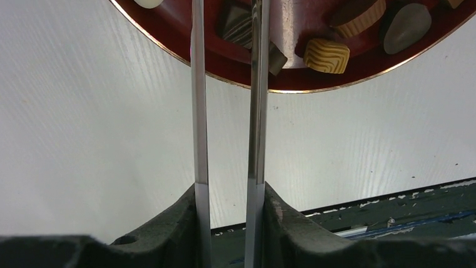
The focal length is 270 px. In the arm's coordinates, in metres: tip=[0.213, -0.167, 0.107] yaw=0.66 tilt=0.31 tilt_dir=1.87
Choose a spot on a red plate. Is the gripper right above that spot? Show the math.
Red plate: pixel (301, 15)
Going straight down, the gripper lands at: (218, 107)
Gap right in the picture: about 0.062 m
Gap up in the picture: about 0.071 m
Picture right, in the arm's axes = (cos(yaw), sin(yaw)) = (cos(0.66), sin(0.66)) = (0.790, 0.613)
Picture up, in the arm's axes = (-sin(yaw), cos(yaw)) = (-0.613, 0.790)
Move = gap right * picture right + gap up * picture up = 0.062 * (0.790, 0.613) + 0.071 * (-0.613, 0.790) = (0.005, 0.094) m
Target = tip + move = (0.213, -0.167) + (0.005, 0.094) = (0.218, -0.073) m
Distance to move = sqrt(0.005^2 + 0.094^2) = 0.094 m
Lined up (within 0.02 m)? 0.094 >= 0.02, so no
